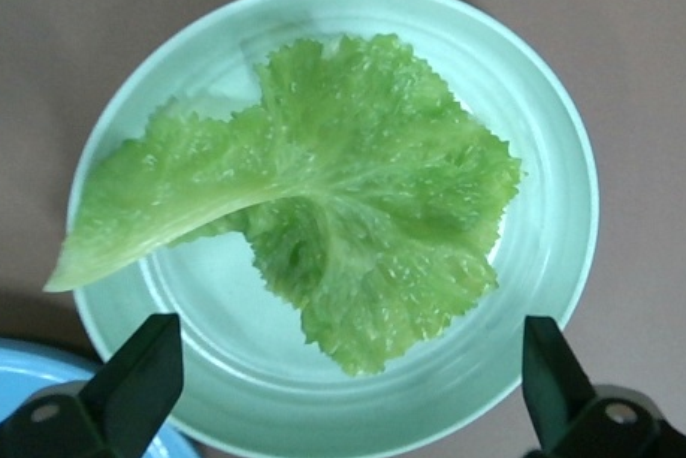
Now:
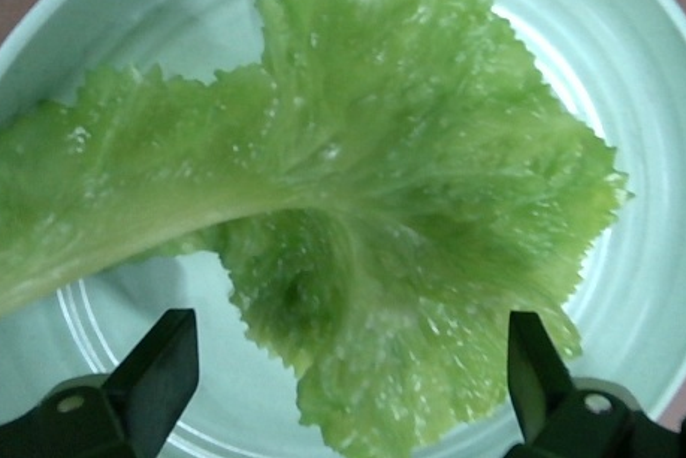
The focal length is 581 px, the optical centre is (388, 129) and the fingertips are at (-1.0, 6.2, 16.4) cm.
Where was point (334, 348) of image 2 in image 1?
[322, 287]
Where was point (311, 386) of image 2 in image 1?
[309, 315]
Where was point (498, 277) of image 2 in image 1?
[436, 237]
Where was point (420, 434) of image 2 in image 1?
[390, 350]
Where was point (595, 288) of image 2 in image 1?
[514, 242]
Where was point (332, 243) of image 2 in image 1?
[316, 219]
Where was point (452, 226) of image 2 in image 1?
[398, 203]
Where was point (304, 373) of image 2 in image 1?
[304, 307]
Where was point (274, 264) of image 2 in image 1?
[280, 237]
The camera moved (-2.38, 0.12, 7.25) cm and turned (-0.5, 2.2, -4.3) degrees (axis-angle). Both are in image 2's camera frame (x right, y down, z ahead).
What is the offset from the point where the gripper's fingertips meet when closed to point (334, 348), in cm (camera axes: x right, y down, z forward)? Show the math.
Match in image 1: (322, 287)
Lens distortion: small
With the camera's turn undone = (322, 287) rotated by (0.5, -2.2, 4.3) degrees = (288, 276)
Parallax in y = 276 − 348 = -72 px
Pixels from centre = 276 − 129 = 147 px
Depth = (focal length × move down − pixels from centre × move ahead) ÷ parallax = (581 × 0.12 − 147 × 7.25) ÷ (-72) = (69.72 − 1065.75) ÷ (-72) = -996.03 ÷ (-72) = 13.8 cm
Right of the camera = (x − centre x) × depth ÷ focal length = (334 − 388) × 13.8 ÷ 581 = -1.3 cm
Down from the camera = (y − centre y) × depth ÷ focal length = (348 − 129) × 13.8 ÷ 581 = 5.2 cm
From the fingertips = (right, down, depth) − fingertips = (-1.3, 5.2, 13.8) − (-1.0, 6.2, 16.4) = (-0.3, -1.0, -2.6) cm
Would the fingertips close on that exact spot? maybe
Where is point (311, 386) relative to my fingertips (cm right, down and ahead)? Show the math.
Match in image 1: (309, 315)
Lens distortion: small
With the camera's turn undone = (309, 315) rotated by (0.5, -2.2, 4.3) degrees = (273, 303)
Parallax in y = 303 − 386 = -83 px
Pixels from centre = 303 − 129 = 174 px
Depth = (focal length × move down − pixels from centre × move ahead) ÷ parallax = (581 × 0.12 − 174 × 7.25) ÷ (-83) = (69.72 − 1261.5) ÷ (-83) = -1191.78 ÷ (-83) = 14.4 cm
Right of the camera = (x − centre x) × depth ÷ focal length = (311 − 388) × 14.4 ÷ 581 = -1.9 cm
Down from the camera = (y − centre y) × depth ÷ focal length = (386 − 129) × 14.4 ÷ 581 = 6.4 cm
From the fingertips = (right, down, depth) − fingertips = (-1.9, 6.4, 14.4) − (-1.0, 6.2, 16.4) = (-0.9, 0.2, -2.0) cm
Would the fingertips close on that exact spot? yes
